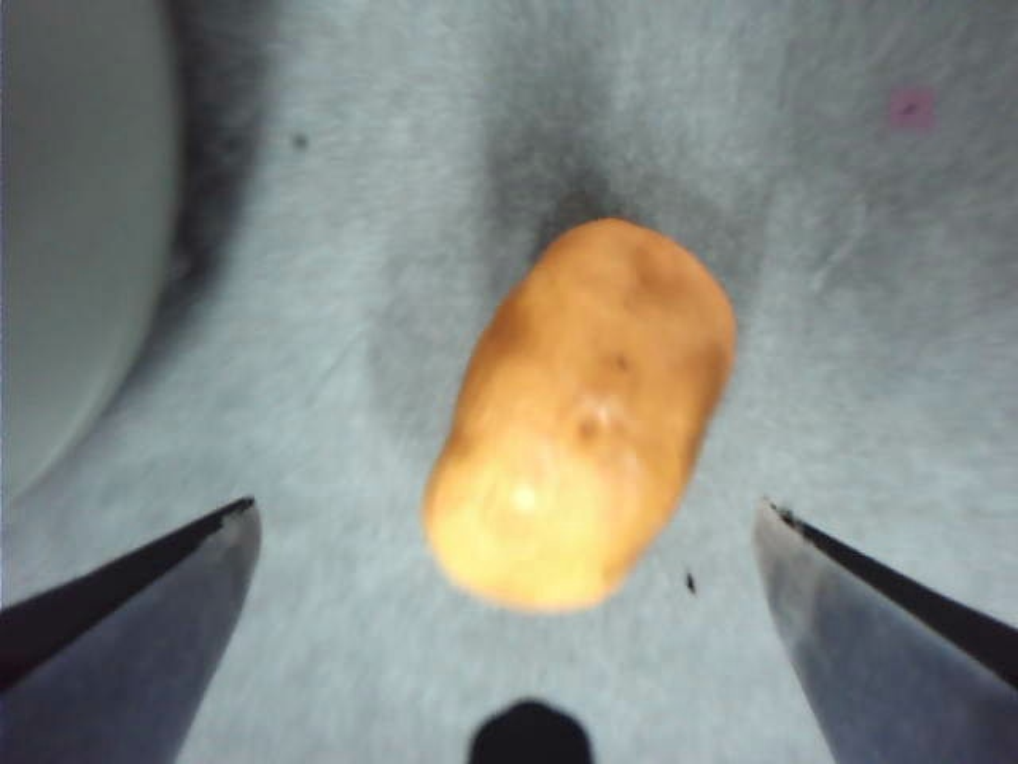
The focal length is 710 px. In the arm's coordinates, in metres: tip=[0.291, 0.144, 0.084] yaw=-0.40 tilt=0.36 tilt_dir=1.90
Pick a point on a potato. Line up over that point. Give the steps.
Potato: pixel (582, 419)
Where the gripper would land: (540, 494)
Gap right in the picture ≈ 0.008 m
Gap up in the picture ≈ 0.017 m
Picture right, in the arm's axes = (cos(yaw), sin(yaw)) = (cos(-0.40), sin(-0.40)) = (0.921, -0.389)
Picture up, in the arm's axes = (-sin(yaw), cos(yaw)) = (0.389, 0.921)
Move = gap right × picture right + gap up × picture up = 0.008 × (0.921, -0.389) + 0.017 × (0.389, 0.921) = (0.014, 0.013) m
New position = tip + move = (0.291, 0.144) + (0.014, 0.013) = (0.305, 0.157) m
Distance to move = √(0.014² + 0.013²) = 0.019 m
Lined up before the move (within 0.02 m)? 0.019 < 0.02, so yes
